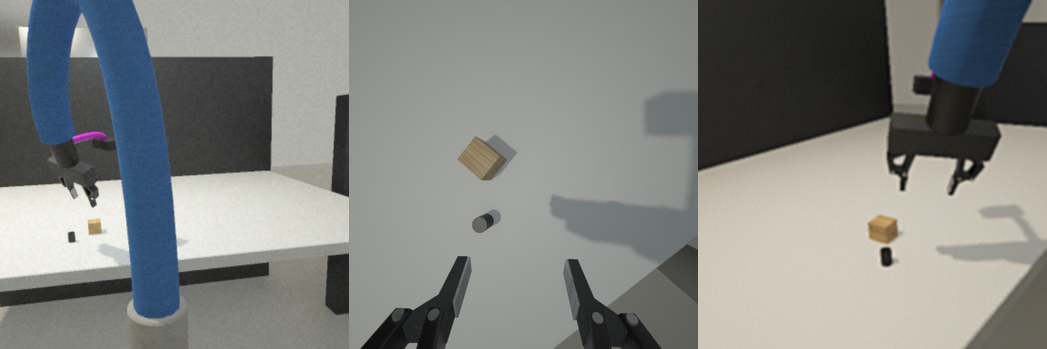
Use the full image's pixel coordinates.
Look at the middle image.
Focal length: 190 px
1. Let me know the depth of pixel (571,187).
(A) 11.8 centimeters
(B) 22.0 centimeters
B
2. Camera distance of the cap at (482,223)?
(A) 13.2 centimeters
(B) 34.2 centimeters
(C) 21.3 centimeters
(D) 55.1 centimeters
C
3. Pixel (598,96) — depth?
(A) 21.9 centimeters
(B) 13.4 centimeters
A
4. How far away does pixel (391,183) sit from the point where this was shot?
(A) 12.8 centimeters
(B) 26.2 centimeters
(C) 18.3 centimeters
B
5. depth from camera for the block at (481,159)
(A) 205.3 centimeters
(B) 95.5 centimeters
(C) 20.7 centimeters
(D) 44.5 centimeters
C
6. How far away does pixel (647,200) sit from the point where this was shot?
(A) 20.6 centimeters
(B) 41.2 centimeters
A
